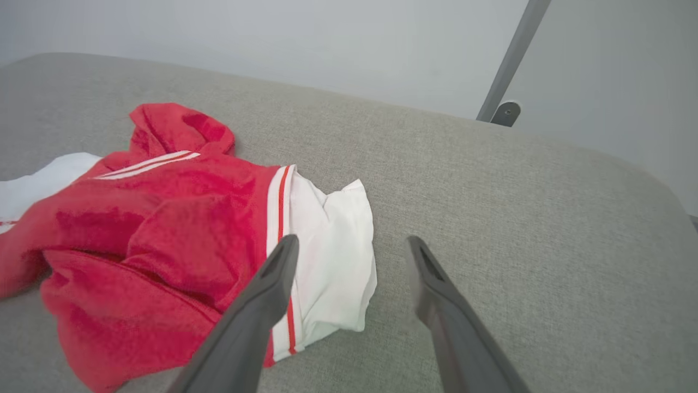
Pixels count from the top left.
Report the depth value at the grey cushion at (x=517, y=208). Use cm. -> ~25.8 centimeters.
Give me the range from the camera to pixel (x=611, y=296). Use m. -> ~0.212 meters.
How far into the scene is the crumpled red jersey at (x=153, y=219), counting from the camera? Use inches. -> ~6.4 inches.
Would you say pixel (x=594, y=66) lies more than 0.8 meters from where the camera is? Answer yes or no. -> No.
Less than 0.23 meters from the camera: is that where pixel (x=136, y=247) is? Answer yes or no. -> Yes.
